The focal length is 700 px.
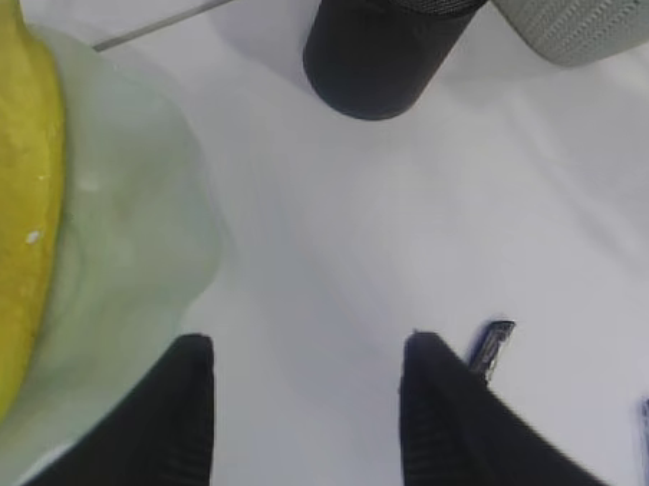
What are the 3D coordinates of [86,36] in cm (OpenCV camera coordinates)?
(-13.8, -12.0, 40.0)

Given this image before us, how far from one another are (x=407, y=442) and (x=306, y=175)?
0.973ft

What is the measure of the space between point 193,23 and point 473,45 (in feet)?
0.60

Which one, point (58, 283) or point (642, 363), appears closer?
point (58, 283)

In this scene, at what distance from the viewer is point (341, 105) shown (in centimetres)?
41.6

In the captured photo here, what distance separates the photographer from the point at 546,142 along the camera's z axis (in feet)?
1.49

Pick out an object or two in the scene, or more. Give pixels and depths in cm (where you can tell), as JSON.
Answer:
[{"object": "pale green plate", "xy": [152, 179], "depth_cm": 35.2}, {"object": "banana", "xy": [2, 222], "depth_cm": 31.1}, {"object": "black mesh pen holder", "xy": [404, 2]}]

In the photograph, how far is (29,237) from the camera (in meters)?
0.31

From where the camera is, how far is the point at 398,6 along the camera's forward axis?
331mm

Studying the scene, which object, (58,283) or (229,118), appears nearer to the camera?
(58,283)

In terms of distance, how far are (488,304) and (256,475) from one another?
15.8 cm

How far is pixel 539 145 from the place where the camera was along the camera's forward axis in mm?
452

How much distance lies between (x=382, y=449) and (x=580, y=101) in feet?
0.87

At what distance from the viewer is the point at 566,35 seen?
0.43 metres

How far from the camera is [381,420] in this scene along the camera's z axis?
0.37m

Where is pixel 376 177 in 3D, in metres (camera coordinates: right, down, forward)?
(0.031, -0.039, 0.416)

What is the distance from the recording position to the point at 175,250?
357 millimetres
